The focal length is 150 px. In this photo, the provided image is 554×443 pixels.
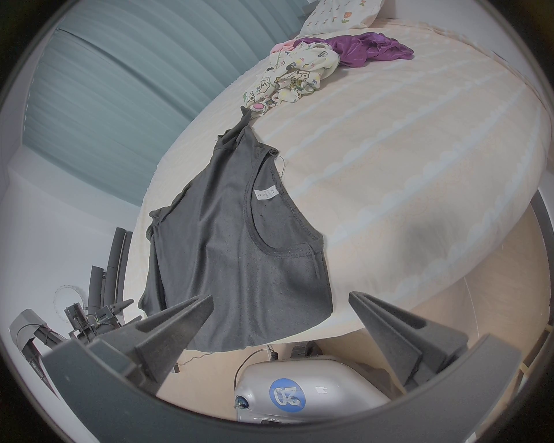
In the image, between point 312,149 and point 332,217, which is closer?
point 332,217

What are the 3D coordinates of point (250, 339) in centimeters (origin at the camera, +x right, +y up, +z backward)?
(-3.1, -13.8, -14.8)

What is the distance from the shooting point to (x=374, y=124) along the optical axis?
0.16 metres

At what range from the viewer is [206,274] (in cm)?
22.0

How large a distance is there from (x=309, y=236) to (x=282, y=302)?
0.07 metres

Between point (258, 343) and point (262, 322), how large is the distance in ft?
0.10

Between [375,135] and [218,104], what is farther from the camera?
[218,104]

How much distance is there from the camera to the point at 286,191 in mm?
200

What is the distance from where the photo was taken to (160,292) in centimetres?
29.3

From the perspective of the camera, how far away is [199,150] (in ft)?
1.60

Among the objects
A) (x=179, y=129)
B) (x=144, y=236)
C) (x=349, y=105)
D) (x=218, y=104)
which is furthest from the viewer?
(x=179, y=129)

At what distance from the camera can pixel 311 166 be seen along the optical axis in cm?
19.3

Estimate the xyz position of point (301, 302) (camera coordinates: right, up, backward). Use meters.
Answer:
(0.025, -0.079, -0.135)

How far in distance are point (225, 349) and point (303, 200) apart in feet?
0.76

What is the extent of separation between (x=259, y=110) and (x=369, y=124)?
0.868 feet

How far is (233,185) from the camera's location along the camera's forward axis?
26.6cm

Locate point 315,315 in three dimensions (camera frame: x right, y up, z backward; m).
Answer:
(0.037, -0.089, -0.125)

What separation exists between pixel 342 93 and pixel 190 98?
1.59 metres

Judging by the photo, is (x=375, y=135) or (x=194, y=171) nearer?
(x=375, y=135)

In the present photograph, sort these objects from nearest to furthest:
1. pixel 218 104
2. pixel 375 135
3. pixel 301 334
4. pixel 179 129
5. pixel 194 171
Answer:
pixel 301 334 → pixel 375 135 → pixel 194 171 → pixel 218 104 → pixel 179 129

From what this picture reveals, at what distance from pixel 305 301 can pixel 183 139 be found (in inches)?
45.35

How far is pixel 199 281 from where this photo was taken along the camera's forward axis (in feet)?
0.73

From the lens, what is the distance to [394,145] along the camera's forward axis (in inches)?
5.37
